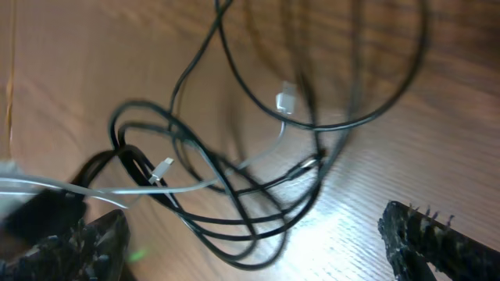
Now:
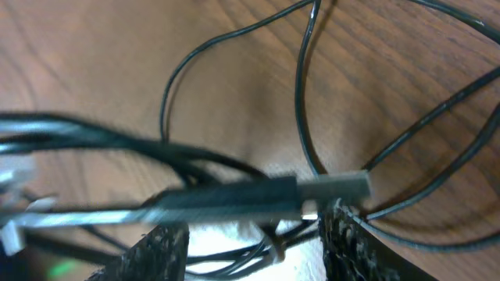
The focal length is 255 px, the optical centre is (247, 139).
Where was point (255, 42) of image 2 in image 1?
[192, 34]
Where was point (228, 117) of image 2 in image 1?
[194, 96]
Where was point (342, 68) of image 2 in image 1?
[250, 26]
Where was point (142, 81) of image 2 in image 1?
[135, 97]
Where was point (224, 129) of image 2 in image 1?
[194, 106]
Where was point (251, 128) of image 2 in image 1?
[210, 97]
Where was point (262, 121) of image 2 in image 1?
[215, 89]
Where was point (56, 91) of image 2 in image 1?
[87, 130]
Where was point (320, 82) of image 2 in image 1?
[240, 43]
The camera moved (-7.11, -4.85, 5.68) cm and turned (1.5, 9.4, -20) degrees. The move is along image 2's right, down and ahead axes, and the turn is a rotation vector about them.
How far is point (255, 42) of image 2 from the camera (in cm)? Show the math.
In image 1: (192, 34)
Lens distortion: small
With the camera's turn undone = (192, 34) rotated by (-1.5, -9.4, 20) degrees = (188, 18)
Parallax in x = 188 - 255 = -67 px
Pixels from centre = 188 - 247 = -59 px
Depth = (focal length × move right - pixels from centre × move ahead) / parallax = (255 × (-7.11) - (-59) × 5.68) / (-67) = (-1813.05 - (-335.12)) / (-67) = -1477.93 / (-67) = 22.1 cm
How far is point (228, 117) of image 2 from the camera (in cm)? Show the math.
In image 1: (194, 96)
Lens distortion: small
With the camera's turn undone = (194, 96) rotated by (-1.5, -9.4, 20) degrees = (168, 77)
Parallax in x = 168 - 228 = -60 px
Pixels from centre = 168 - 247 = -79 px
Depth = (focal length × move right - pixels from centre × move ahead) / parallax = (255 × (-7.11) - (-79) × 5.68) / (-60) = (-1813.05 - (-448.72)) / (-60) = -1364.33 / (-60) = 22.7 cm
